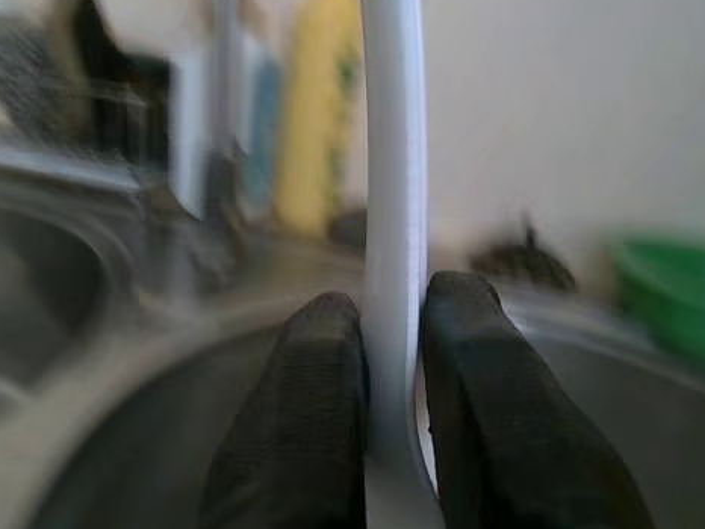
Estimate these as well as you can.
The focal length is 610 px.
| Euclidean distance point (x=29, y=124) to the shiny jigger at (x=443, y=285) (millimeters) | shiny jigger not visible |
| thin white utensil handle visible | yep |
